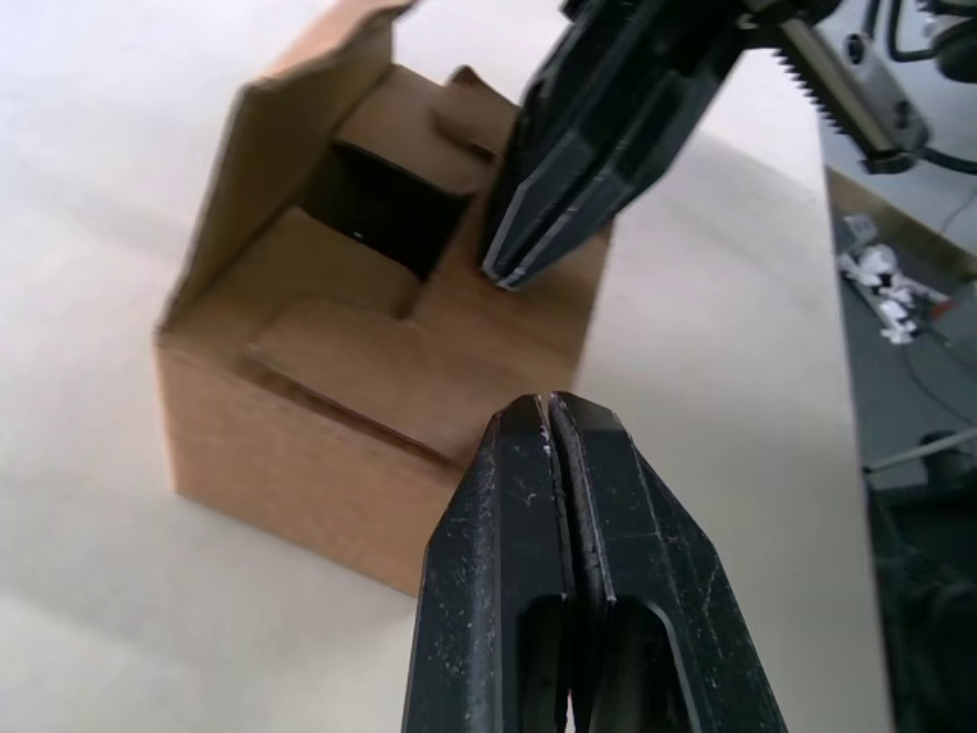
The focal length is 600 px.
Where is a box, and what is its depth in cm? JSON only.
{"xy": [341, 355], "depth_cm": 10.2}
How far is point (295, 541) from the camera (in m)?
0.136
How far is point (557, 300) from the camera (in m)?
0.127
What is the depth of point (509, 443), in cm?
7.8
